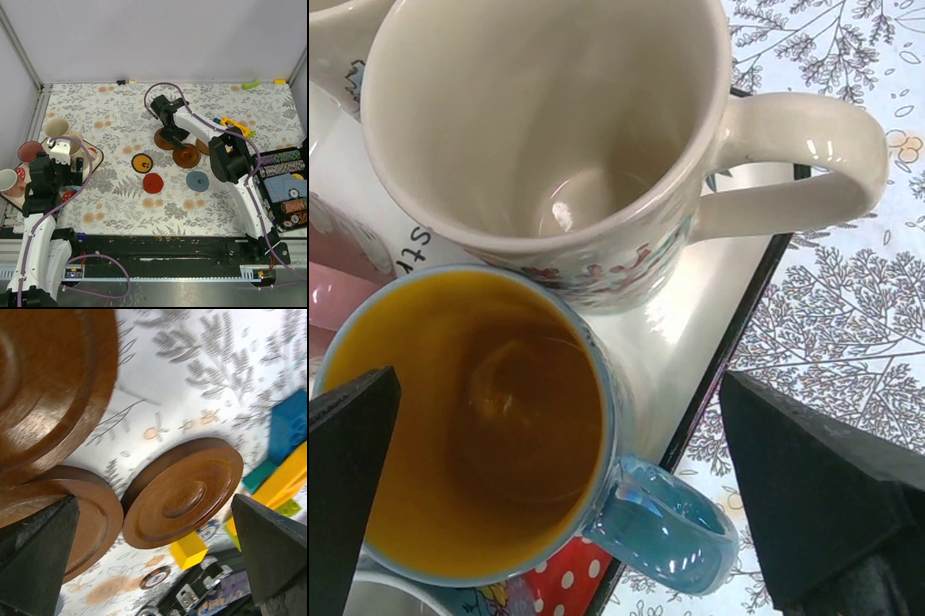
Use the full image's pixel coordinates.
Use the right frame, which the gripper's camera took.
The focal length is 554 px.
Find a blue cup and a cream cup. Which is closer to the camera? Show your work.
Blue cup: pixel (467, 424), depth ≈ 24.7 cm
Cream cup: pixel (556, 116), depth ≈ 21.6 cm
Comparison: 21.6 < 24.7
Closer: cream cup
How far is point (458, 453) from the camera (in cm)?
23.7
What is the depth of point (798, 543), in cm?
10.0
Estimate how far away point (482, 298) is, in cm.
17.9
